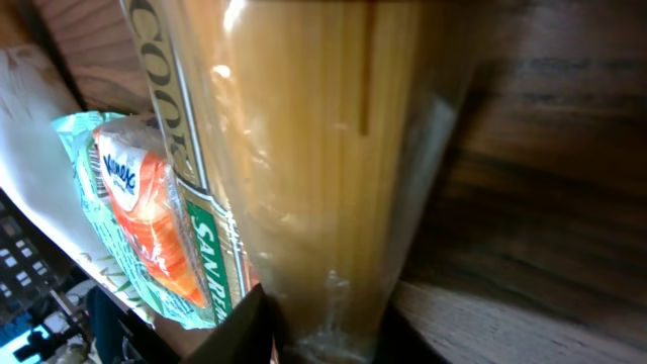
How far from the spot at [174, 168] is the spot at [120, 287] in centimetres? About 16 cm, straight-line.
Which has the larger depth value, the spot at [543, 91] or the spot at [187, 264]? The spot at [187, 264] is more distant.
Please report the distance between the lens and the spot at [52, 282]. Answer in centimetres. Somewhere near 47 cm.
